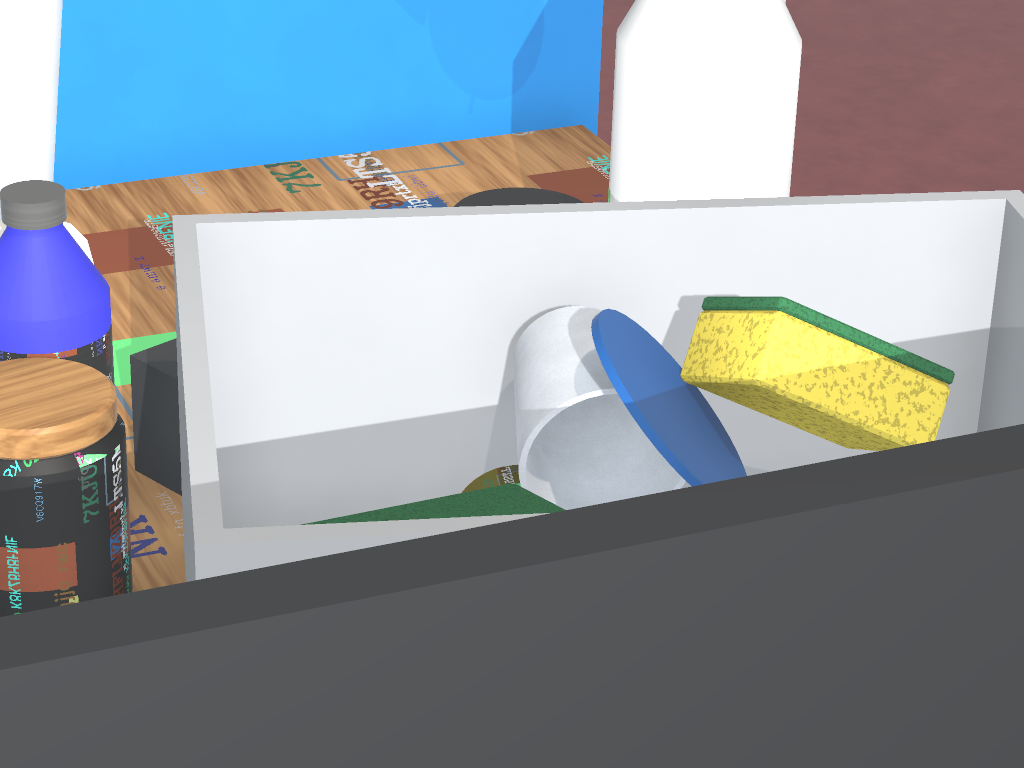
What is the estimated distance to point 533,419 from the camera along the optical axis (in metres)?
1.064

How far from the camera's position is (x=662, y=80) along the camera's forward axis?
114.1cm

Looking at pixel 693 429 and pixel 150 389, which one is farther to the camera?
pixel 150 389

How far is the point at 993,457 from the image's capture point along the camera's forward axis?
1.946 feet

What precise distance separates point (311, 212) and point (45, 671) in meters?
0.637

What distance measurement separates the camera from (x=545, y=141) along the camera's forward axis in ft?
5.574

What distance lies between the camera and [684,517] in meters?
0.562

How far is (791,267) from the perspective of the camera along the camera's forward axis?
116.3cm

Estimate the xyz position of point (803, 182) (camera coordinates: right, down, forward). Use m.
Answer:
(0.400, -0.276, 3.386)

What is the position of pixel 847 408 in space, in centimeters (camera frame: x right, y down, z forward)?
(14.3, 1.0, 105.3)

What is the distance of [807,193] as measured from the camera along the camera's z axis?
3350 millimetres

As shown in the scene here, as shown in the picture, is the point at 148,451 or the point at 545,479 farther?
the point at 148,451

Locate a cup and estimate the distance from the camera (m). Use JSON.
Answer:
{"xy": [584, 433], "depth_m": 1.138}

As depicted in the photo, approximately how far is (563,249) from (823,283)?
128 mm

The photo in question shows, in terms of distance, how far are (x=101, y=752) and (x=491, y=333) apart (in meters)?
0.651

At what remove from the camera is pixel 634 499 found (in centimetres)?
56.9

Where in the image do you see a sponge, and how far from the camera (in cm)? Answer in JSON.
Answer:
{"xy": [816, 373], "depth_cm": 104.5}

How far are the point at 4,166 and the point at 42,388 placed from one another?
0.559 ft

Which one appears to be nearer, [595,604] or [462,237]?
[595,604]
